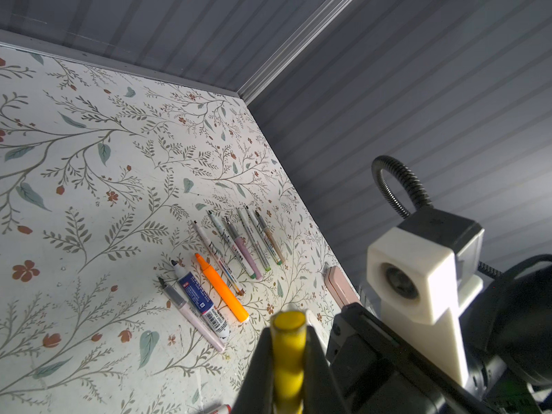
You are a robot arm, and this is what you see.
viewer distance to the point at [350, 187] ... 28.8 inches
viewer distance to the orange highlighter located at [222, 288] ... 13.6 inches
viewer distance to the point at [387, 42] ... 23.5 inches
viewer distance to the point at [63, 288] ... 8.9 inches
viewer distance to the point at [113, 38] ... 15.5 inches
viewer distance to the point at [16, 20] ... 12.2 inches
